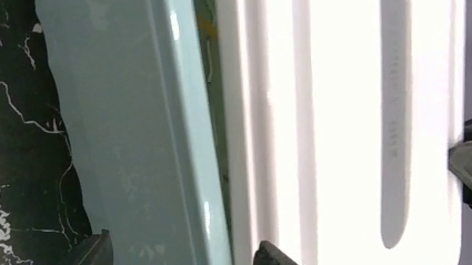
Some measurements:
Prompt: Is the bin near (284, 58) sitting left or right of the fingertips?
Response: right

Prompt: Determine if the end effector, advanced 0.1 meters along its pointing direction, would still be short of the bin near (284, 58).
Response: no

